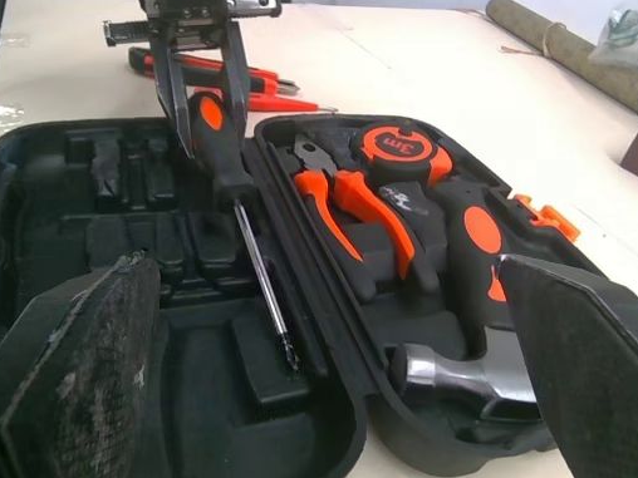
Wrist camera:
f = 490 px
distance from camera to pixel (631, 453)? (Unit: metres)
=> approximately 0.065 meters
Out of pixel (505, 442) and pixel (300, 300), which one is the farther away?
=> pixel (300, 300)
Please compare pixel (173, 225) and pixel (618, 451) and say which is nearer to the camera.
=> pixel (618, 451)
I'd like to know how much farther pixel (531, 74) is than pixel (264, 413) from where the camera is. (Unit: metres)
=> approximately 0.433 meters
